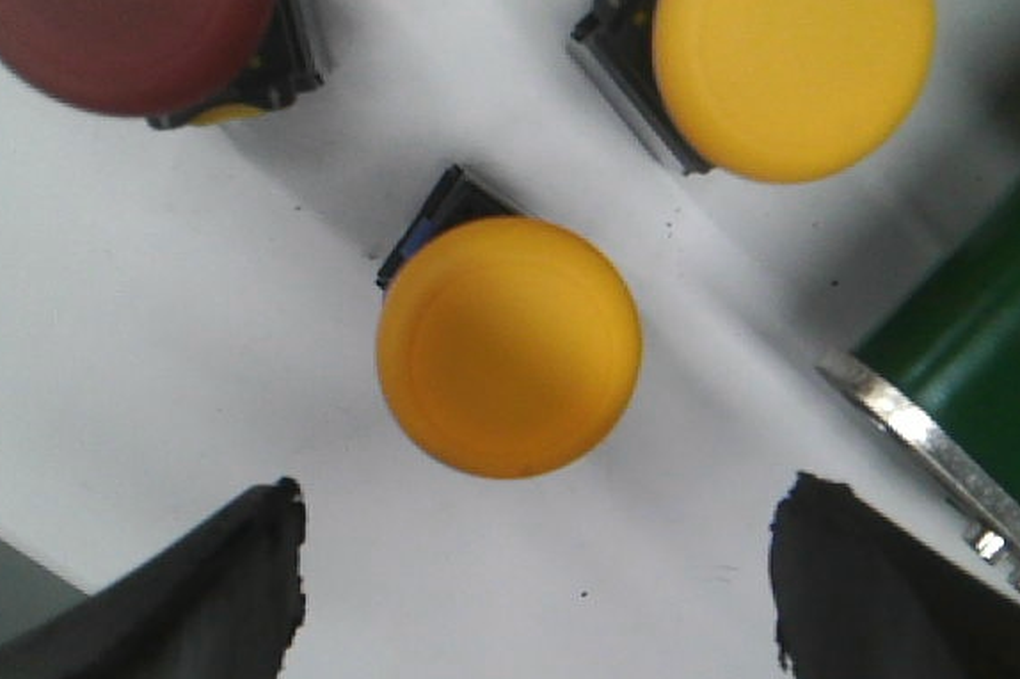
the yellow cap near (509, 336) grip opening: 3.8 centimetres.
the yellow cap near (509, 336) ↔ the red button near (137, 34) distance: 5.9 centimetres.
